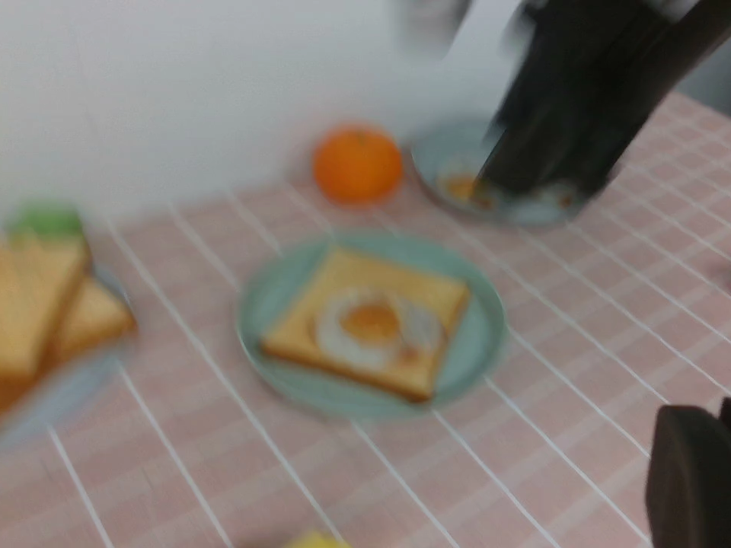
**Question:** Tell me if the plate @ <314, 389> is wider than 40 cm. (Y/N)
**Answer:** N.

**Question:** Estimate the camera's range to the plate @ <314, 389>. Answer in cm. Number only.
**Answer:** 44.0

